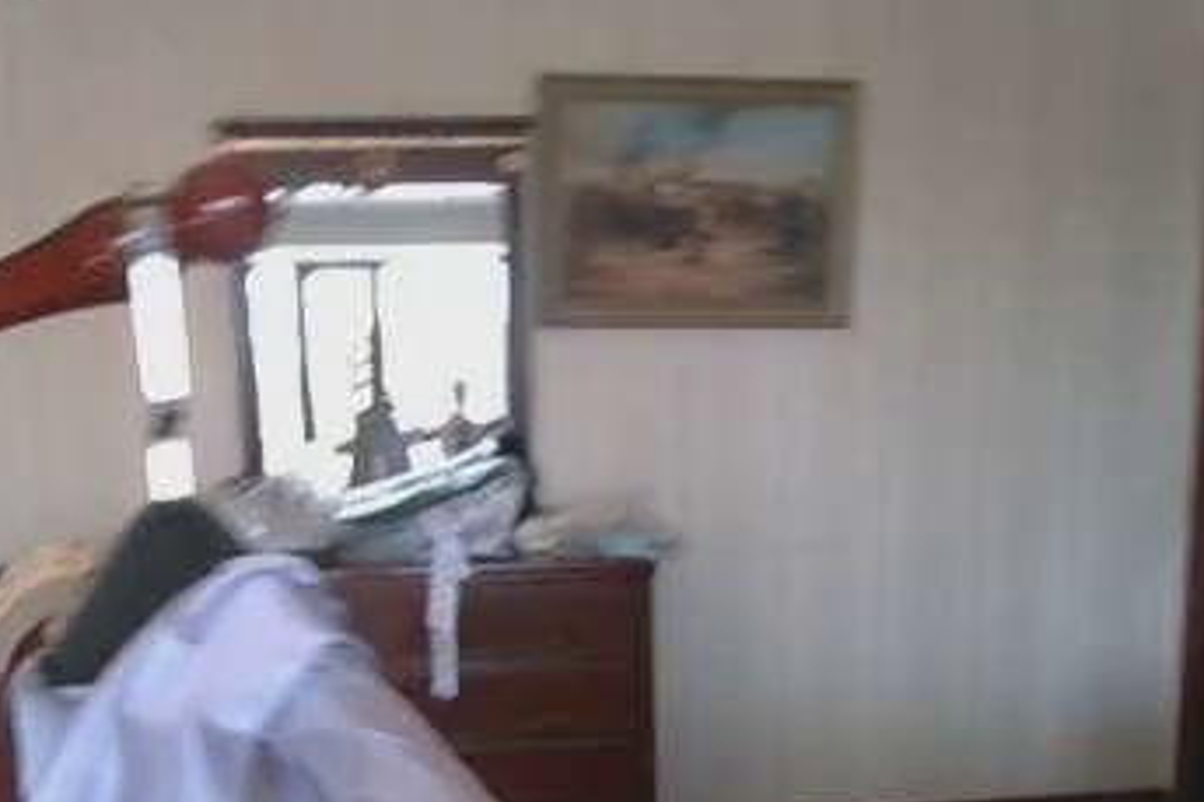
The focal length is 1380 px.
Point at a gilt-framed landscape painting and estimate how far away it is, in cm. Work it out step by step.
Position in the image: (694, 201)
Edge pixels: (529, 199), (851, 206)
Apparent span = sqrt((851 - 529)^2 + (206 - 199)^2) = 322 px
True span: about 82.7 cm
Distance = focal length * true span / apparent span = 1380 * 82.7 / 322 = 354.4 cm
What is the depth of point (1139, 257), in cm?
364.4
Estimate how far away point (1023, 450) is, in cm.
370.2
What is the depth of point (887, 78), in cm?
349.1
